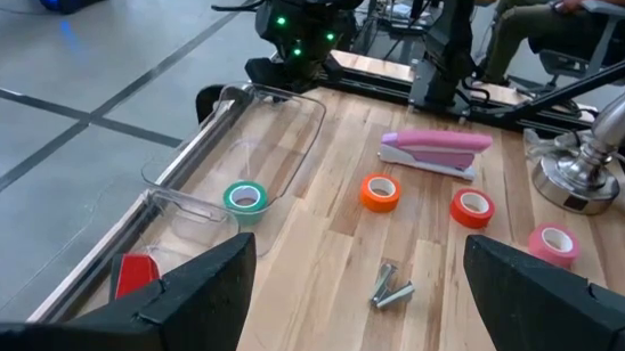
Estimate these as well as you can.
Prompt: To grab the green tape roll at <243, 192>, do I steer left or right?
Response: I'd say left.

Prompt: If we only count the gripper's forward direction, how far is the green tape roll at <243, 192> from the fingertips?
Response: Estimated 0.404 metres.

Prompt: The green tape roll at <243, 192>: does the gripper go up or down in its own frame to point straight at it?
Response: It's down.

